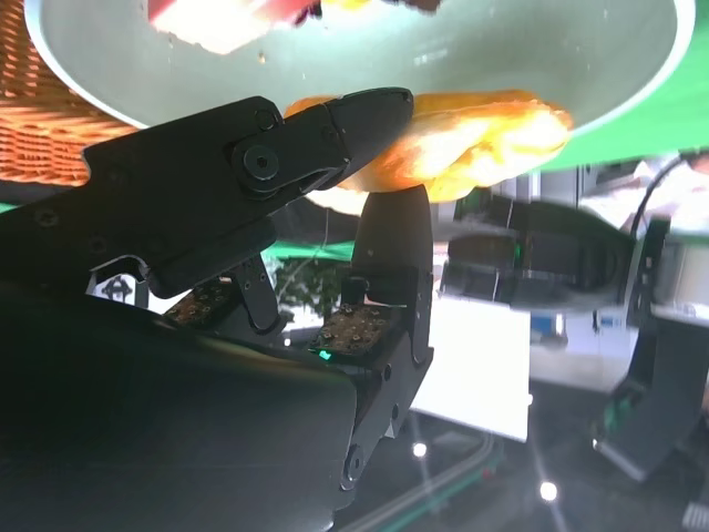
Estimate the distance between the camera and the point at (68, 33). Measure in metres.
Approx. 0.13 meters

Can you measure the point at (663, 31) to the point at (320, 313)? Measure in metres.
Approx. 4.52 meters

Estimate the distance that separates the point at (546, 341) and the point at (554, 388). Measure in metres.
Approx. 2.39 meters

Using depth, how far is the point at (68, 33) from the point at (481, 442)? Measure in metres.
Approx. 4.84 meters

